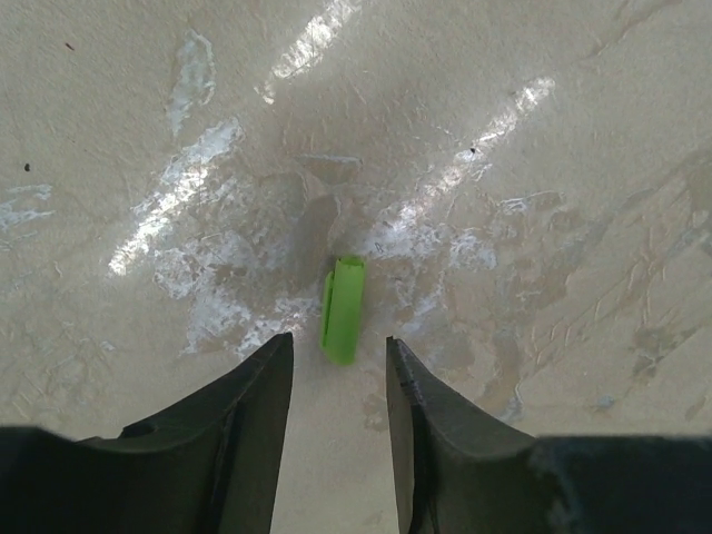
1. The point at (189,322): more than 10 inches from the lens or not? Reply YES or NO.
NO.
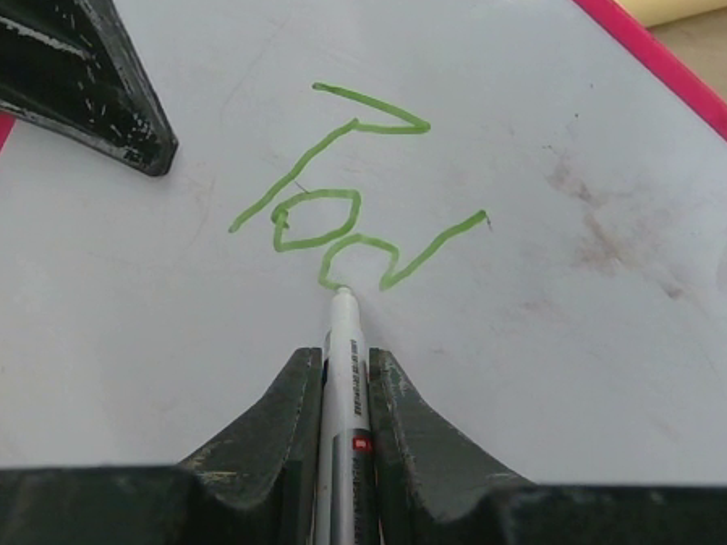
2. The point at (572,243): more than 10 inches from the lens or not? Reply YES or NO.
NO.
